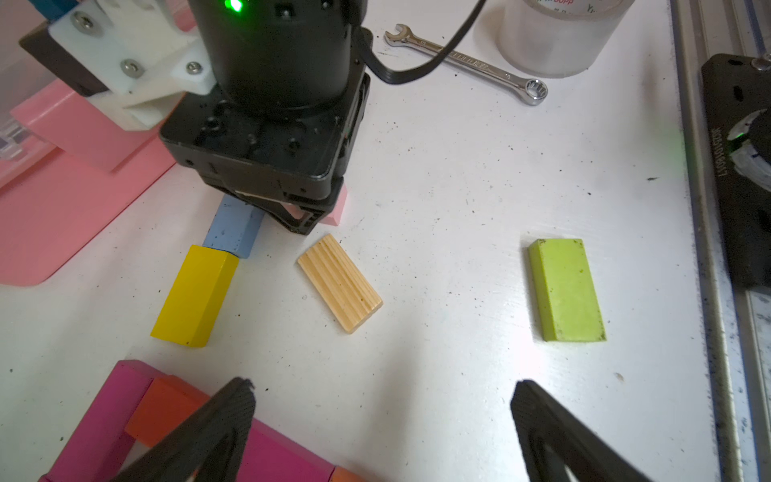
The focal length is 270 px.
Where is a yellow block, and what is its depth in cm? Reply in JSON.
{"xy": [199, 290], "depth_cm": 18.0}
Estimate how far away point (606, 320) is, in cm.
17.2
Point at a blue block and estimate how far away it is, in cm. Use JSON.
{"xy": [237, 221], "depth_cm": 19.6}
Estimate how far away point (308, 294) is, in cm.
18.8
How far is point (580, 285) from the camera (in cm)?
16.5
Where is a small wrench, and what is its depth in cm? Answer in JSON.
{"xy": [531, 89], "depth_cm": 23.5}
